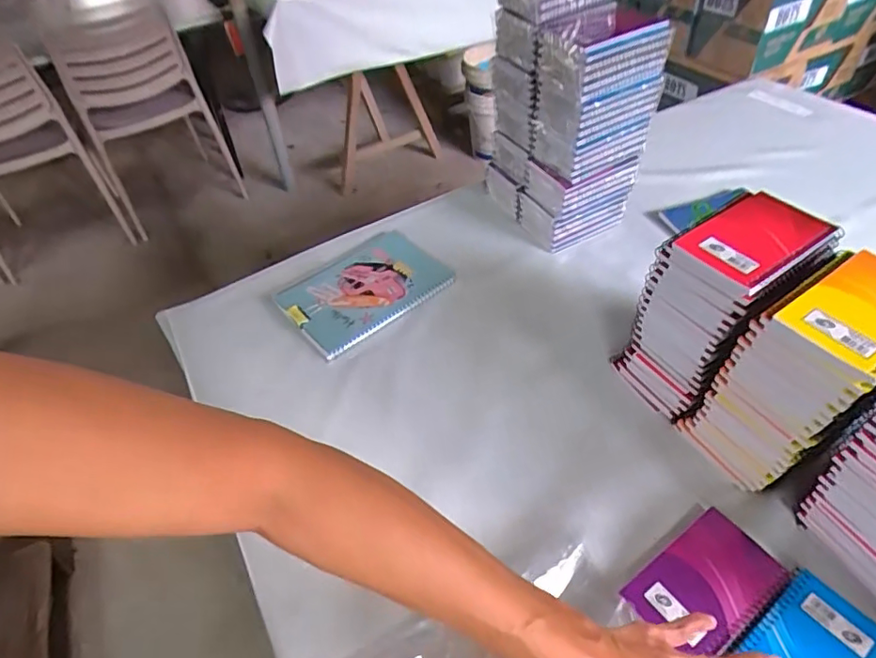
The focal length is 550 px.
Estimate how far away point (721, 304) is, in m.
0.531
